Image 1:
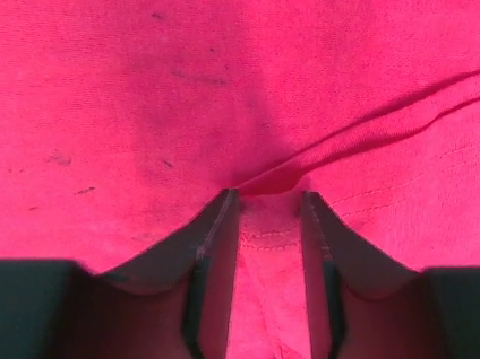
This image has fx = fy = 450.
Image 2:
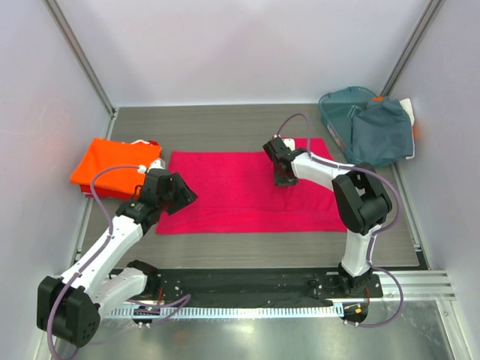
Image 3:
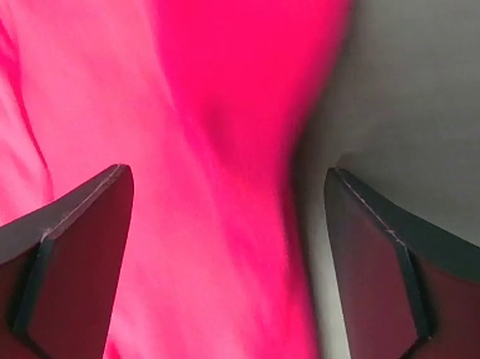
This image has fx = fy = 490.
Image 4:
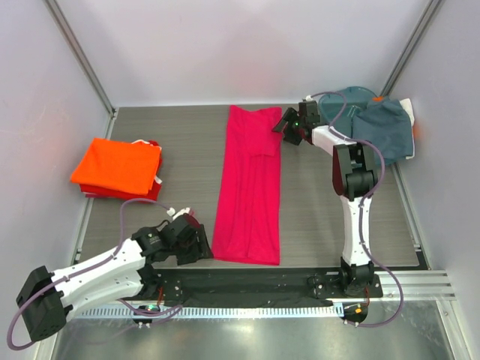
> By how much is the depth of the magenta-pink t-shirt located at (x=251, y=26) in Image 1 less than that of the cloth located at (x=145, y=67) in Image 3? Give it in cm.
5.5 centimetres
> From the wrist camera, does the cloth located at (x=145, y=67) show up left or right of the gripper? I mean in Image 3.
left
